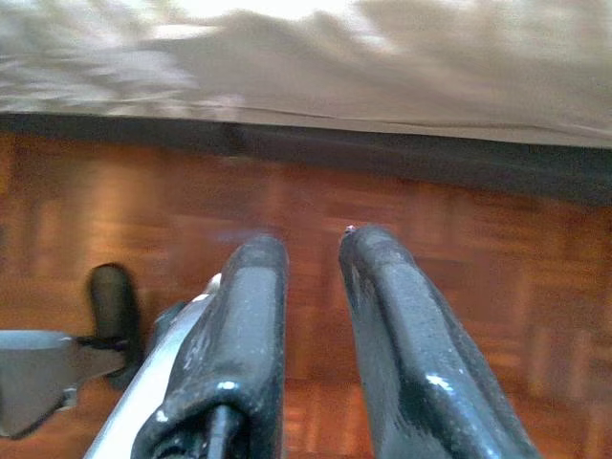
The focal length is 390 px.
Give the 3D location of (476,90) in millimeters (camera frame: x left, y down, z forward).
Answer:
(-156, -121, 345)

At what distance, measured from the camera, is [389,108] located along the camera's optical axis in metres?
0.384

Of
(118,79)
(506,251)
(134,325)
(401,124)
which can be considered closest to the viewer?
(118,79)

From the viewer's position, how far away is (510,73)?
31.9cm

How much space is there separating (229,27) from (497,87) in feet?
0.773

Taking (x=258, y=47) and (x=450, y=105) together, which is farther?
(x=450, y=105)

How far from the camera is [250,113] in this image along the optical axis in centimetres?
40.5

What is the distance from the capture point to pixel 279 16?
0.867 ft

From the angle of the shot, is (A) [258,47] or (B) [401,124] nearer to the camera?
(A) [258,47]

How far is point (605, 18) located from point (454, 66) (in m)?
0.108

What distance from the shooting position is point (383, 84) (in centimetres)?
33.8

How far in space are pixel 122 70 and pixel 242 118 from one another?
0.126 m

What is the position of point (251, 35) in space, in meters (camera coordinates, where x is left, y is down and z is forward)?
(0.037, -0.135, 0.276)

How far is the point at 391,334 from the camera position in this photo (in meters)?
0.060

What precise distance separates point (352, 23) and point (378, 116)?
0.469 feet

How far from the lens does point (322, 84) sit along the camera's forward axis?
1.109ft

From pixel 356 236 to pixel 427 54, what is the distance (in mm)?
259

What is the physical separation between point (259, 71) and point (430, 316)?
29.7 cm

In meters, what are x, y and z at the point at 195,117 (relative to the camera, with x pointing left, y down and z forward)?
(0.118, -0.117, 0.420)

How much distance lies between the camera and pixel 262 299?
6.5cm

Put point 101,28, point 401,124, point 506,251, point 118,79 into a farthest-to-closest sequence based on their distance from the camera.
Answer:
point 506,251, point 401,124, point 118,79, point 101,28

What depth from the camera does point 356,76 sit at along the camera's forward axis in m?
0.324

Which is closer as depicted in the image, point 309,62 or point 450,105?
point 309,62
